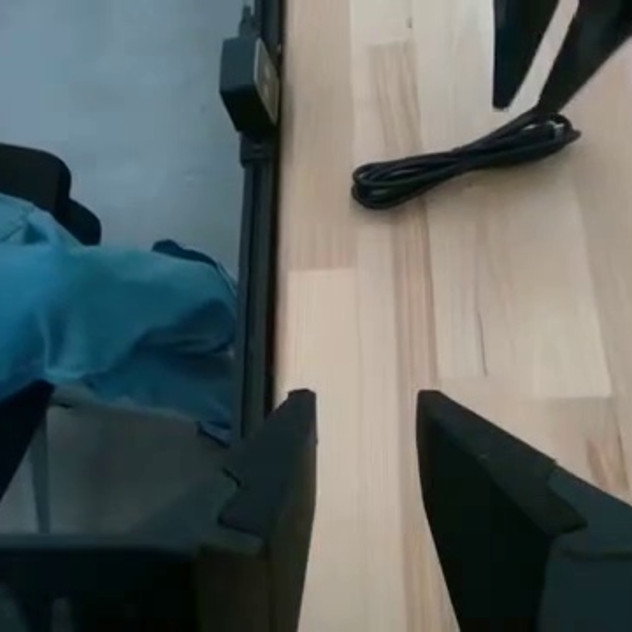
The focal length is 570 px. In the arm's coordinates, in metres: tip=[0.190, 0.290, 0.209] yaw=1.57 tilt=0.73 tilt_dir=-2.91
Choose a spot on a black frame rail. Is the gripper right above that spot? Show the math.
Black frame rail: at (257, 209)
Where the gripper would land: (422, 485)
Gap right in the picture ≈ -0.094 m
Gap up in the picture ≈ 0.169 m
Picture right, in the arm's axes = (cos(yaw), sin(yaw)) = (cos(1.57), sin(1.57)) = (0.001, 1.000)
Picture up, in the arm's axes = (-sin(yaw), cos(yaw)) = (-1.000, 0.001)
Move = gap right * picture right + gap up * picture up = -0.094 * (0.001, 1.000) + 0.169 * (-1.000, 0.001) = (-0.169, -0.094) m
Target = tip + move = (0.190, 0.290) + (-0.169, -0.094) = (0.021, 0.196) m
Distance to move = sqrt((-0.169)^2 + (-0.094)^2) = 0.193 m
Lined up (within 0.02 m)? 0.193 >= 0.02, so no
